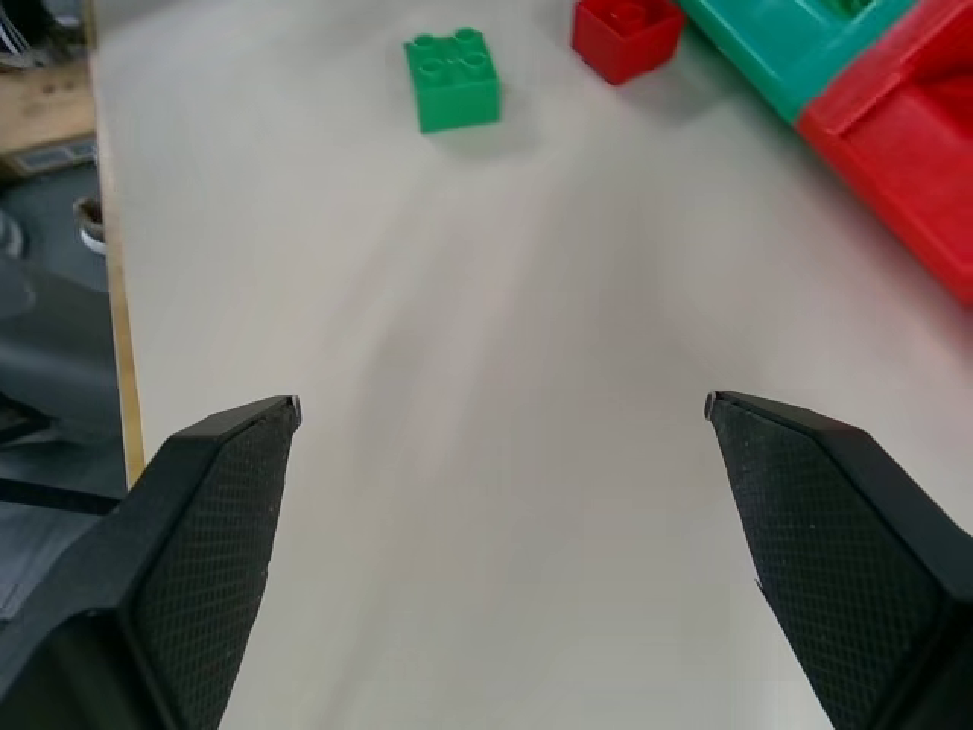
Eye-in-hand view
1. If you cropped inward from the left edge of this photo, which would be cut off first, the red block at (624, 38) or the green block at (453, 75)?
the green block
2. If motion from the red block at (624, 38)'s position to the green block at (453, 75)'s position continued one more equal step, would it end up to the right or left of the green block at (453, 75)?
left
